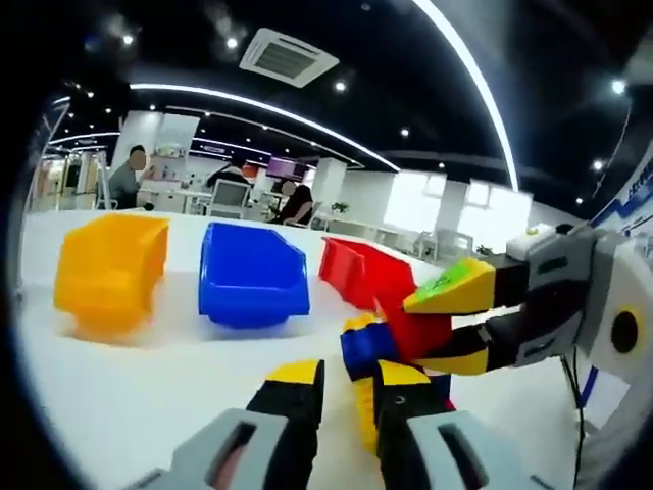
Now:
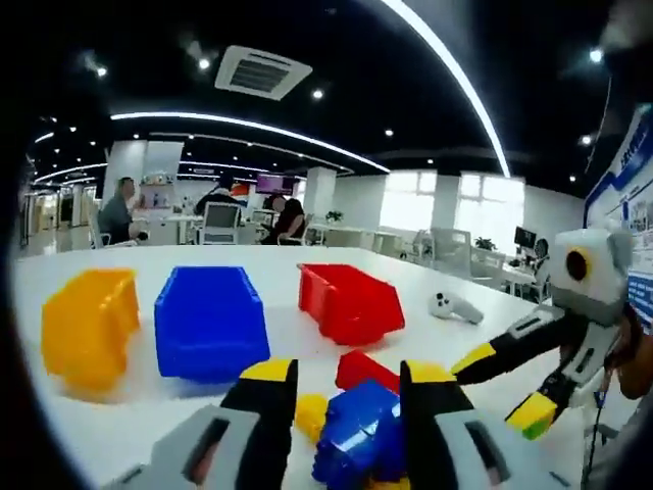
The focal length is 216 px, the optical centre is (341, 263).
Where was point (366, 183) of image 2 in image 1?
[375, 179]
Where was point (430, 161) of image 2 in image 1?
[441, 165]
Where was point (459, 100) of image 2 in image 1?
[478, 110]
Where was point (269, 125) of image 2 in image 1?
[287, 110]
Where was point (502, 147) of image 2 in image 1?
[514, 161]
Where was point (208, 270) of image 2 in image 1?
[243, 229]
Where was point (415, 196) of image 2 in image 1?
[422, 197]
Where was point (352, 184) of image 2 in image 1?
[361, 178]
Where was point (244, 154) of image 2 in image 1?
[257, 137]
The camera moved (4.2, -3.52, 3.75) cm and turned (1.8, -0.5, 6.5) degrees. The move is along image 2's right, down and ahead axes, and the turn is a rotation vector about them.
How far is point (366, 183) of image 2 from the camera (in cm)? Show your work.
Same point in image 1: (375, 179)
Lens distortion: small
With the camera's turn undone = (375, 179) rotated by (-1.8, 0.5, -6.5) degrees = (367, 183)
Parallax in x = 367 - 366 = 1 px, too small to triangulate
Depth by eye ≈ 564.4 cm
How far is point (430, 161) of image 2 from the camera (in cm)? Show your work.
Same point in image 1: (441, 165)
Lens distortion: too large to triangulate
Depth by eye ≈ 426.3 cm
